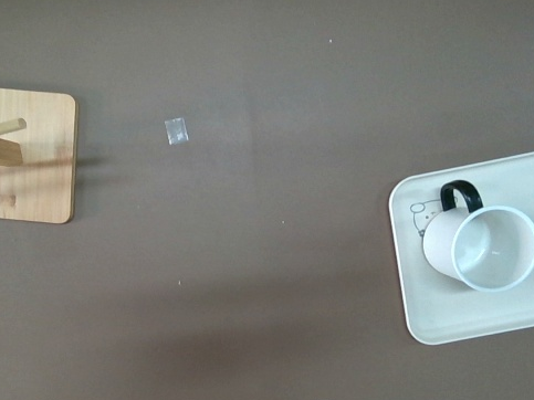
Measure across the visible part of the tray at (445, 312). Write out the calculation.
Physical span ≈ 21.8 cm
Edges: (473, 164), (503, 332)
Apparent span = √((503 − 473)² + (332 − 164)²) = 171 px
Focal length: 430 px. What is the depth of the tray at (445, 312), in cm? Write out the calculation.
Distance from the camera = focal length × physical span ÷ apparent span = 430 × 21.8 ÷ 171 = 54.8 cm
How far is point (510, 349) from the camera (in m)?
0.548
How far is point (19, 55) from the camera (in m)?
0.520
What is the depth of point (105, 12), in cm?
51.2
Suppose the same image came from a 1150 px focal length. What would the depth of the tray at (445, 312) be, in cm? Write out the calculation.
Distance from the camera = focal length × physical span ÷ apparent span = 1150 × 21.8 ÷ 171 = 146.6 cm
